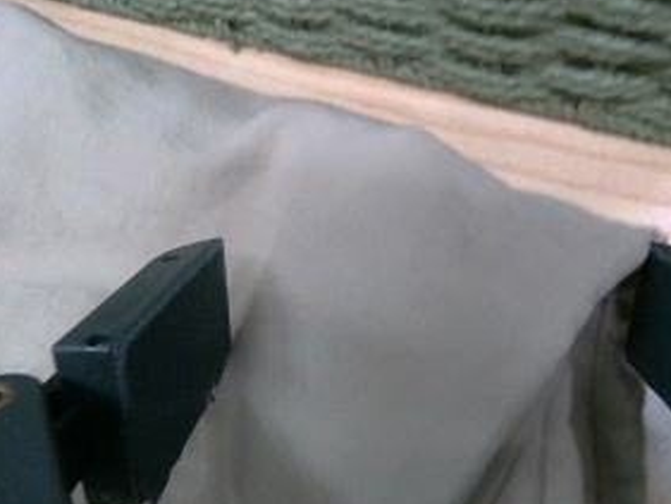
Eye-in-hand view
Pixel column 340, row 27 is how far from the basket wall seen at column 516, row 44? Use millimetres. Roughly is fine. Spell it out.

Forty-seven millimetres.

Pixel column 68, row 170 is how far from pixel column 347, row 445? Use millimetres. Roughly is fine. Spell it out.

Eighty-three millimetres.

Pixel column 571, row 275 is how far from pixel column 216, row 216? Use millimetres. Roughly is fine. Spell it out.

Seventy-one millimetres.

